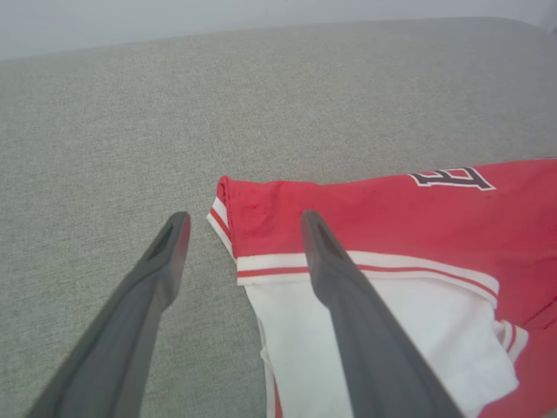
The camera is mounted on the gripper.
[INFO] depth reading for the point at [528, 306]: 0.195 m
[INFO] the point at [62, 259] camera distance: 0.171 m
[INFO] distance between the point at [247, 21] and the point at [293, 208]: 0.521 m
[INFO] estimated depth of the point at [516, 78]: 0.360 m
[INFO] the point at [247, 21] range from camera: 0.549 m
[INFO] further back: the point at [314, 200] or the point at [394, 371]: the point at [314, 200]
